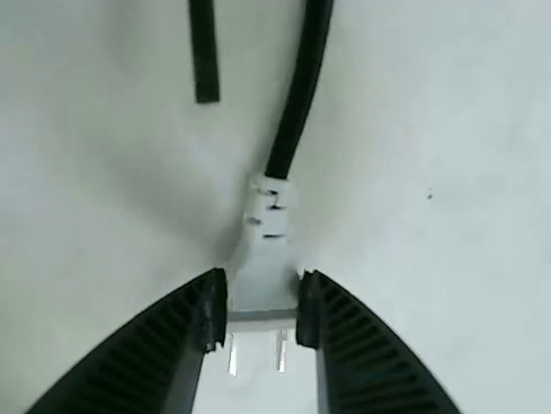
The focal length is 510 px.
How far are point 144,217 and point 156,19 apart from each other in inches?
1.88

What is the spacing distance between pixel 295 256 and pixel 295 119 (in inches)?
1.47

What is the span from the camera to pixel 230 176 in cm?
12.4

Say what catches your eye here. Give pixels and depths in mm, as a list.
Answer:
- white two-prong plug [263, 270]: 125 mm

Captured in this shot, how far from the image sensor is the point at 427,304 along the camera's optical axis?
140 mm

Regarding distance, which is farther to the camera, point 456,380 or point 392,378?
point 456,380

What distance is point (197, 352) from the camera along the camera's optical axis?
11.3cm

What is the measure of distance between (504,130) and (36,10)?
10.5cm

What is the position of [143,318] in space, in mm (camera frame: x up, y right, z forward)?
(-24, -28, 107)

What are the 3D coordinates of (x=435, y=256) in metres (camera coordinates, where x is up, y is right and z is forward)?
(-0.013, 0.041, 0.134)

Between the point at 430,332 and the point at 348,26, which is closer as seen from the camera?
the point at 348,26

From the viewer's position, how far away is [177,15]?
108 millimetres

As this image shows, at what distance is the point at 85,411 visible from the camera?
0.082m

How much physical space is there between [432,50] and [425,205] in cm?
3.7

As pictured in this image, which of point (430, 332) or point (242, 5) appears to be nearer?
point (242, 5)

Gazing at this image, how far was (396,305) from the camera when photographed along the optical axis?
0.462 ft

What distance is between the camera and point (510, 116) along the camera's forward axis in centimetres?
11.7

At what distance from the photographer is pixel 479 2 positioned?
10.7 centimetres
